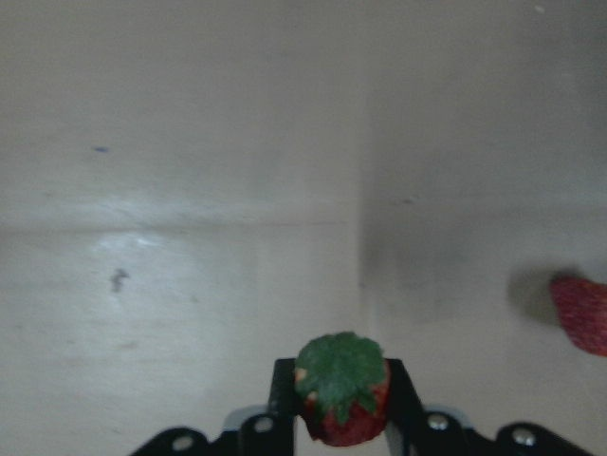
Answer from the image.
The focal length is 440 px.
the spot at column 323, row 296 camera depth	21 centimeters.
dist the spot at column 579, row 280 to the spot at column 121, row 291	22 centimeters.
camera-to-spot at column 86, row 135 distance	20 centimeters.
